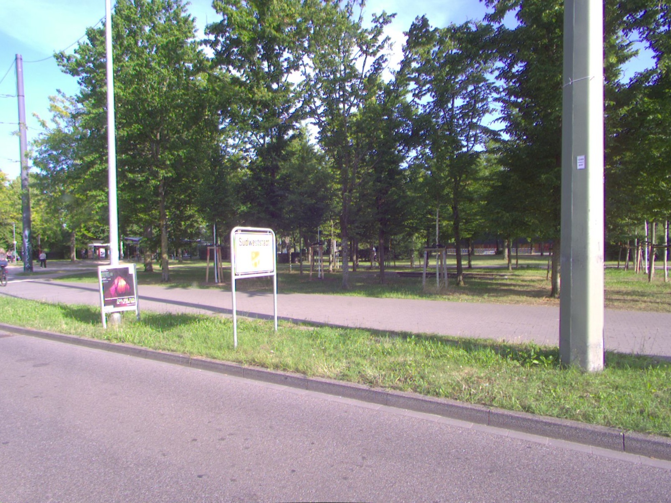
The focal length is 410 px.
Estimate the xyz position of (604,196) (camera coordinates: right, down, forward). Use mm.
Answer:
(2963, -575, 4651)

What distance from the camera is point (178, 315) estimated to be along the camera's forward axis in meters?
8.53

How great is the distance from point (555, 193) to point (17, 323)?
40.8ft

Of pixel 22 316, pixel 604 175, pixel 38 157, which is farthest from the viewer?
pixel 38 157

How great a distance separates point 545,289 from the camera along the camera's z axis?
1292cm

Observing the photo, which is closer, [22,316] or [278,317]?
[278,317]

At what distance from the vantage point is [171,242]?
69.0 ft

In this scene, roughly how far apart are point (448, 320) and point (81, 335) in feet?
22.2

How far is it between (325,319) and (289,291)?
482 centimetres

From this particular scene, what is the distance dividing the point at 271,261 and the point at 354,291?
19.3 ft

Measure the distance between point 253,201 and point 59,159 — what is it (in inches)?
519

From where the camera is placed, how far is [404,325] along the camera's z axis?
7356 mm

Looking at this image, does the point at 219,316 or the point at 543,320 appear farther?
the point at 219,316

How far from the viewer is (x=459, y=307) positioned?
355 inches

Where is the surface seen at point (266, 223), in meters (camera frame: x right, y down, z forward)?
(-2.34, -0.93, 13.94)

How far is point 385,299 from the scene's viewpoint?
34.0 feet

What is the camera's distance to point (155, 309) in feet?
31.7

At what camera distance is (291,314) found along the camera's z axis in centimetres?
883

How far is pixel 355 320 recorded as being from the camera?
7893mm

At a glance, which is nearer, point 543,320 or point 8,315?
point 543,320

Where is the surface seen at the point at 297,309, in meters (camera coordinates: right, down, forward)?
(-0.87, 1.27, 9.35)

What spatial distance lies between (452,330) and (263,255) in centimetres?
335

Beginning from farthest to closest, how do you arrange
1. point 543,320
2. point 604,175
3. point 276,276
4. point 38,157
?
1. point 38,157
2. point 543,320
3. point 276,276
4. point 604,175
